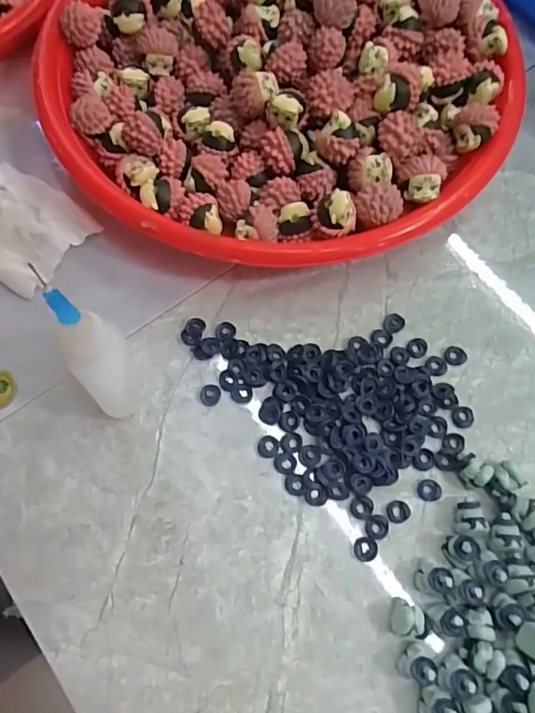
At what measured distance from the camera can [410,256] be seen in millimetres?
246

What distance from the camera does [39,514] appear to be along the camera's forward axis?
0.657 feet

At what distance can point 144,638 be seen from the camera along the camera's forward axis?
0.187m

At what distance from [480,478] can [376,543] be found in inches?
1.91

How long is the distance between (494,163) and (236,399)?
16.0 cm

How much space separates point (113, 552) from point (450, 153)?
0.773 feet

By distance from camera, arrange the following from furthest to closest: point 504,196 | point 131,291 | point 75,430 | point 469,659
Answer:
point 504,196, point 131,291, point 75,430, point 469,659

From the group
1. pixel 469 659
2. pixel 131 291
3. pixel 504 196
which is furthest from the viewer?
pixel 504 196

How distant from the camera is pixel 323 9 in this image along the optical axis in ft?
0.786

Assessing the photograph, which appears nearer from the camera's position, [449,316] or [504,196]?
[449,316]

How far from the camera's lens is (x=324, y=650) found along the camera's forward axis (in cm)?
18.9

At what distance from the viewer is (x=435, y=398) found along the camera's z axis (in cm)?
22.1

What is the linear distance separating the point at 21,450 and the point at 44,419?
0.61 inches

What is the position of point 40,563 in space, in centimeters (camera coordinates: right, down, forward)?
(-9.0, 8.2, 19.4)

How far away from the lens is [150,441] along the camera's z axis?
0.692 ft

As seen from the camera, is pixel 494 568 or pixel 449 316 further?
pixel 449 316

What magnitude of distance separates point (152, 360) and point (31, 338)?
0.057 metres

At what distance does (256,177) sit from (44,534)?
18.3cm

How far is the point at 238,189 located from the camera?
8.88 inches

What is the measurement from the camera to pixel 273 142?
0.754 ft

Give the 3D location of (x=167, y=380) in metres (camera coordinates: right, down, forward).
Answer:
(-0.045, 0.011, 0.220)

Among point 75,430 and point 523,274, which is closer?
point 75,430

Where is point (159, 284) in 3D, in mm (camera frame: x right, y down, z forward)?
(-52, -34, 235)
